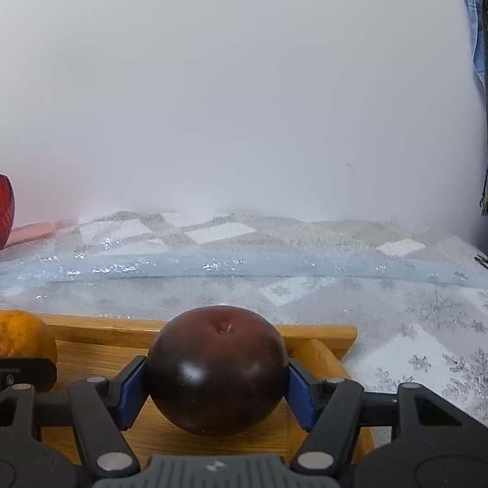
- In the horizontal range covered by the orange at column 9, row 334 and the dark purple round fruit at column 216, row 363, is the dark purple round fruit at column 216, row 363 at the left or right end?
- right
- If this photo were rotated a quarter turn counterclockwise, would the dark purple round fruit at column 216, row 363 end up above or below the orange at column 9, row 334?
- above
